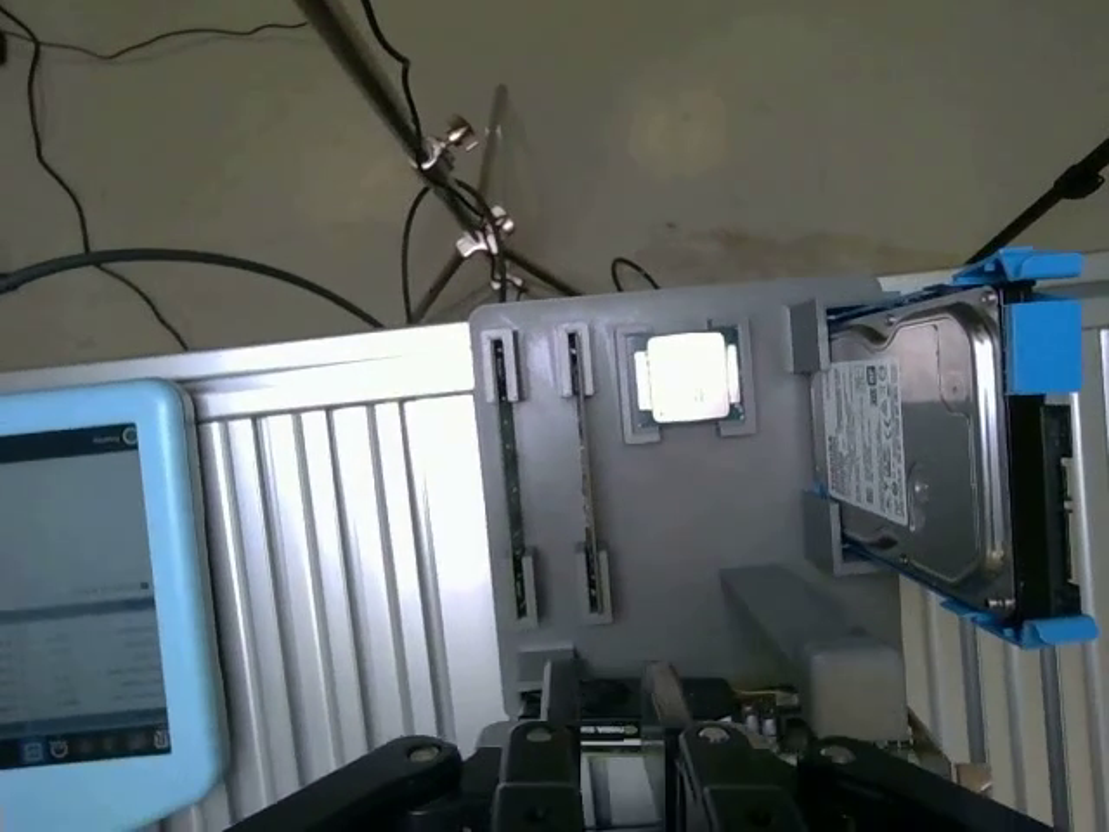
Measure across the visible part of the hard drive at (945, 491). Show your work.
Actual size ≈ 10.1 cm
Edge pixels: (933, 296), (952, 597)
Size in pixels = √((952 - 933)² + (597 - 296)²) = 302 px
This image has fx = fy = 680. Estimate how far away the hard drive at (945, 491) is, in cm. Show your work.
Depth = focal length · actual size / size in pixels = 680 · 10.1 / 302 = 22.7 cm
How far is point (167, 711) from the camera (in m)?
0.333
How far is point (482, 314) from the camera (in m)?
0.346
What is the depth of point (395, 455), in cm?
35.9
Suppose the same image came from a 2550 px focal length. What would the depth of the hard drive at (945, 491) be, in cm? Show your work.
Depth = focal length · actual size / size in pixels = 2550 · 10.1 / 302 = 85.3 cm
